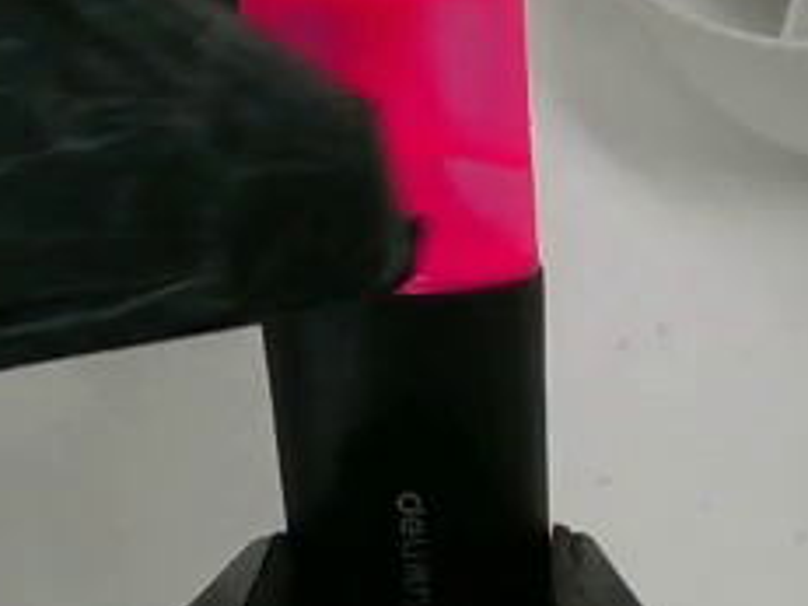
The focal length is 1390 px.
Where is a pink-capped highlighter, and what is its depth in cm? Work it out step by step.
Position in the image: (407, 397)
Edges: (278, 436), (543, 420)
Apparent size = √((543 − 278)² + (436 − 420)²) = 265 px
Real size ≈ 2.6 cm
Depth = focal length × real size / apparent size = 1390 × 2.6 / 265 = 13.6 cm
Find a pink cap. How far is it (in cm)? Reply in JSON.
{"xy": [414, 19], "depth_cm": 12.1}
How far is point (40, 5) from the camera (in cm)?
9.0
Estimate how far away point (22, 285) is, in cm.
9.6
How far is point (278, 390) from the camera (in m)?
0.13
